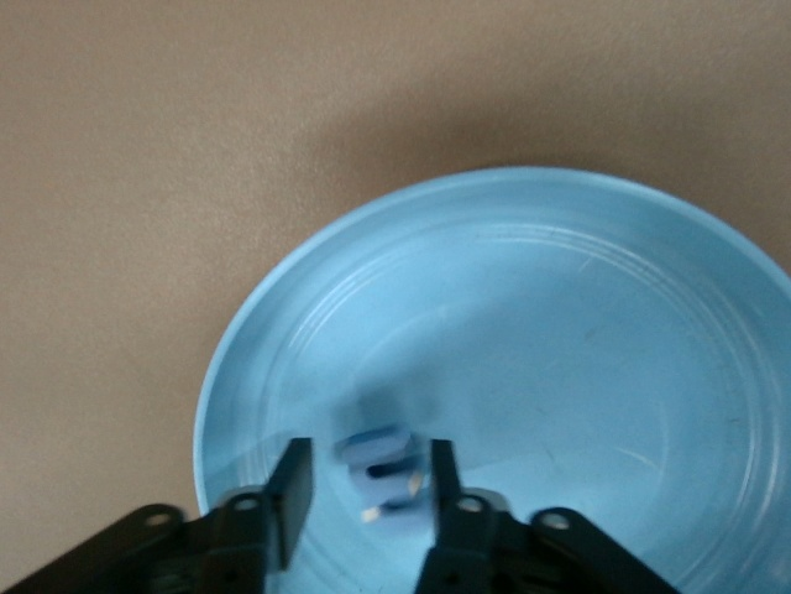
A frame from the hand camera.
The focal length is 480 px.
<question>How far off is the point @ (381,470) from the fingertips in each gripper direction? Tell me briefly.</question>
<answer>Move 0.004 m right, 0.003 m up and 0.004 m forward.</answer>
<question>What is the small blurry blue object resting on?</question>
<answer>The blue plate</answer>
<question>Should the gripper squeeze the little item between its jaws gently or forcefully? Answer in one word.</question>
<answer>Gently</answer>
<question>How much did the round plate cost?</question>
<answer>Can't tell from a photo</answer>
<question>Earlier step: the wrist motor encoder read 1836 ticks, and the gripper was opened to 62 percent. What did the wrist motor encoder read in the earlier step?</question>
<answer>1836 ticks</answer>
